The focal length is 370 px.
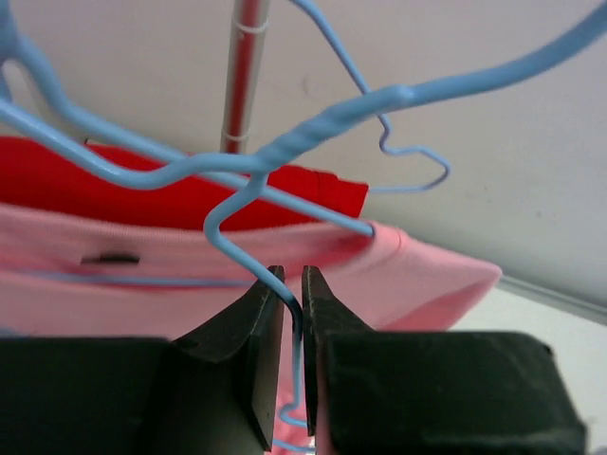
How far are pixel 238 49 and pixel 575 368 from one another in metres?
0.708

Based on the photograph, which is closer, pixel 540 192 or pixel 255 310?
pixel 255 310

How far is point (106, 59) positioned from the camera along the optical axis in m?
0.466

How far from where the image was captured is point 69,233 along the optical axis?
0.143m

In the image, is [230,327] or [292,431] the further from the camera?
[292,431]

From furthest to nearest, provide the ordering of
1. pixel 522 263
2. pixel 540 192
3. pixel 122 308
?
pixel 522 263
pixel 540 192
pixel 122 308

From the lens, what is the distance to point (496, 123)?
43.4cm

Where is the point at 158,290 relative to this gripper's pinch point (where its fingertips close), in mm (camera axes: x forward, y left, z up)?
(19, 61, -10)

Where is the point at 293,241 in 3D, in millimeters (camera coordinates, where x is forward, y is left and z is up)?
(151, 5, -4)

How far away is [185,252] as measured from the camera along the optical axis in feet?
0.499

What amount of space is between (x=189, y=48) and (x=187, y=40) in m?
0.010

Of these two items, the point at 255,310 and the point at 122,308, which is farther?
the point at 122,308

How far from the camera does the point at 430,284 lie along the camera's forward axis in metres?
0.174

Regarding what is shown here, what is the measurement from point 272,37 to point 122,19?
17.6 centimetres

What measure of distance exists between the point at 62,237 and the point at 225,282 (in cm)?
6.7

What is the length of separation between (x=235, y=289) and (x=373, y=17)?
321 millimetres

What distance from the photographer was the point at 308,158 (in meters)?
0.545

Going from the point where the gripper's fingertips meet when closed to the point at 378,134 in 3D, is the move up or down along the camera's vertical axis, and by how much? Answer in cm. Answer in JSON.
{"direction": "up", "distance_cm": 14.4}

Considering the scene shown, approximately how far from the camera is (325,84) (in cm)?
43.5

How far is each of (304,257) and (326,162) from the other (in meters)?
0.403

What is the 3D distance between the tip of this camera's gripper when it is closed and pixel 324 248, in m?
0.017

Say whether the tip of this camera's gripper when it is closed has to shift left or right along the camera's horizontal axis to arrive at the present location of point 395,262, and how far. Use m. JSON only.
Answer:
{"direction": "right", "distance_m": 0.043}

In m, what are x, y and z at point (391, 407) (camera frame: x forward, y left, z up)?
(0.031, -0.007, -0.014)

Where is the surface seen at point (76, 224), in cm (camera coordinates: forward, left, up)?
(14.1, 8.8, 0.3)

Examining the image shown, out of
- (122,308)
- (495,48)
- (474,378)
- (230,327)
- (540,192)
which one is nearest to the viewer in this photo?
(474,378)

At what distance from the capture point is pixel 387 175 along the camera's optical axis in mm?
542

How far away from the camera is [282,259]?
15.8cm
